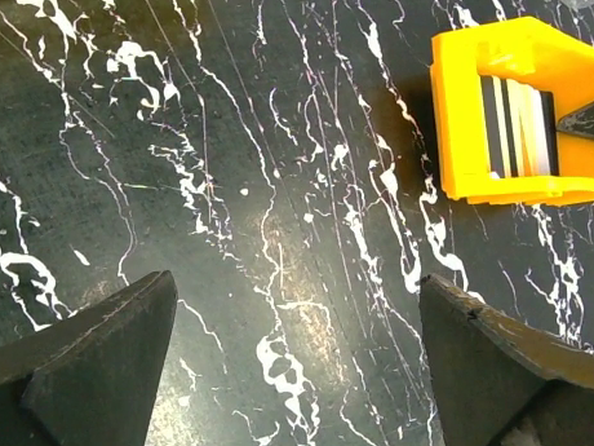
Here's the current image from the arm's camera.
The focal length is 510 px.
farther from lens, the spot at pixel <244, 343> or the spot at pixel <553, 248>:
The spot at pixel <553, 248>
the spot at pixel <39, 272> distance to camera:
24.8cm
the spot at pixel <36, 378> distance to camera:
7.3cm
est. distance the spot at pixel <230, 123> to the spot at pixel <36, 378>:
25.5cm
